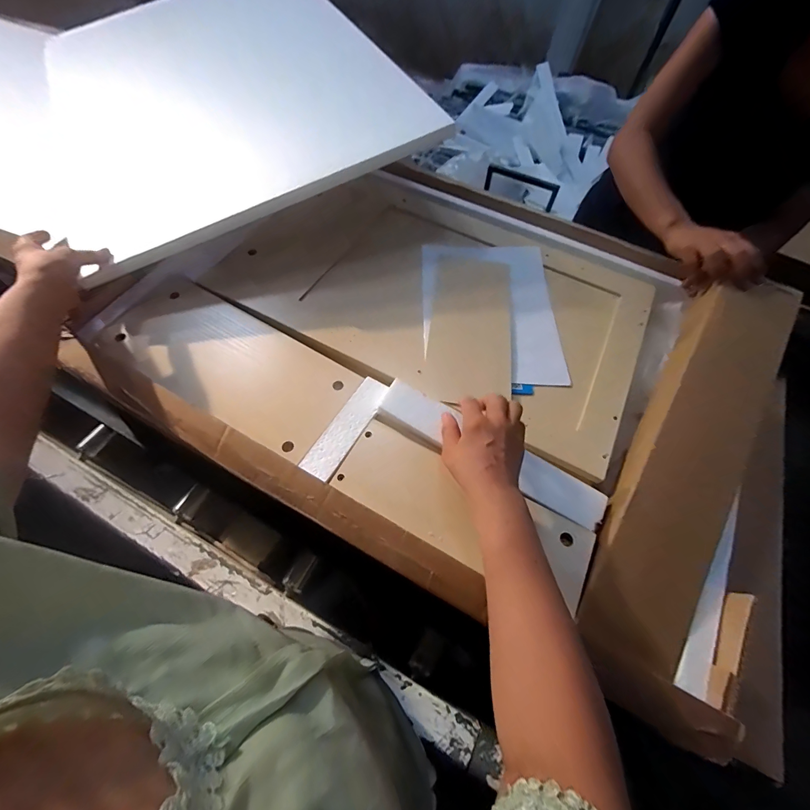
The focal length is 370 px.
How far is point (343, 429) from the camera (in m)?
0.464
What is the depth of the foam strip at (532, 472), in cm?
45.8
